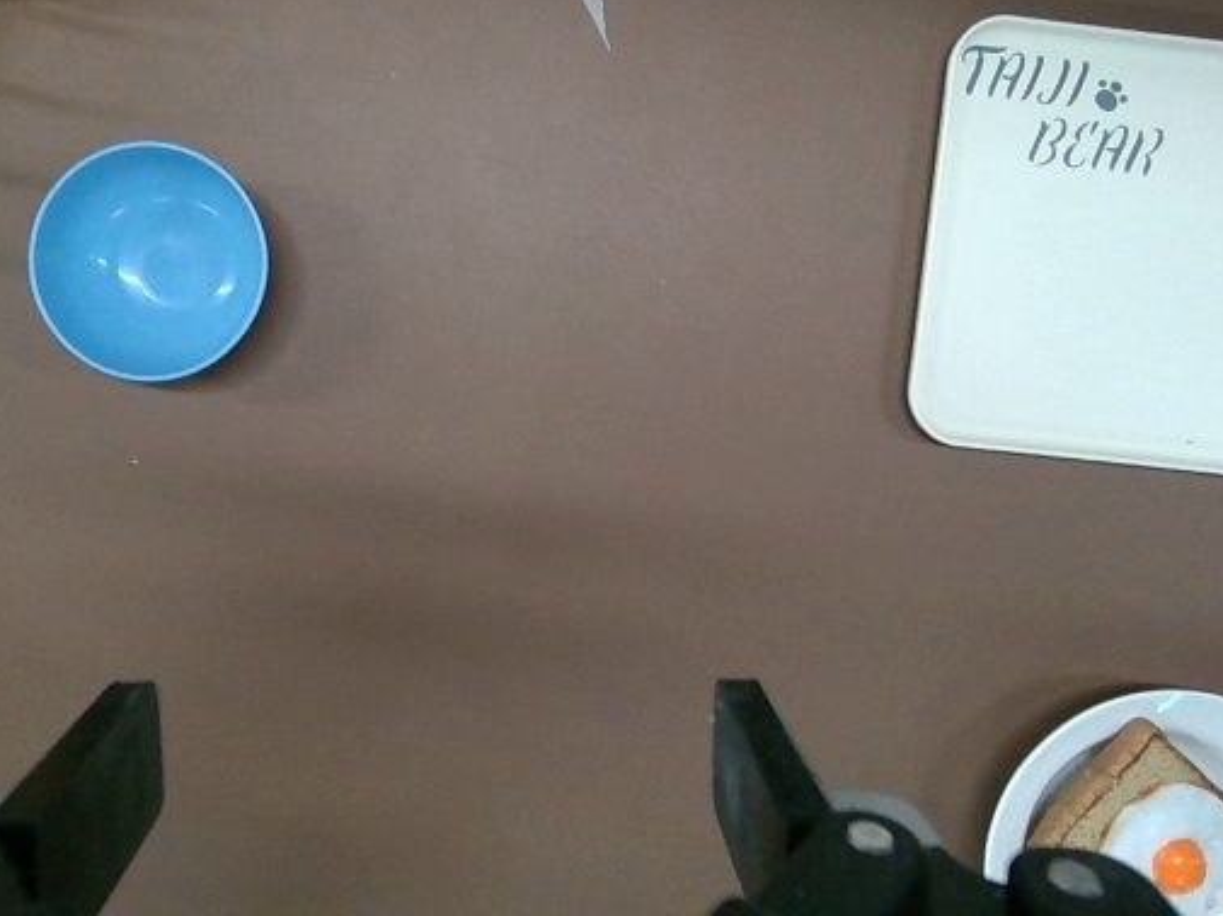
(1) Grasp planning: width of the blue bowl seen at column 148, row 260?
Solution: Around 131 mm, I'd say.
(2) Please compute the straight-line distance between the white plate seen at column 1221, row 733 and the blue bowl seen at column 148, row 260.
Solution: 704 mm or so.
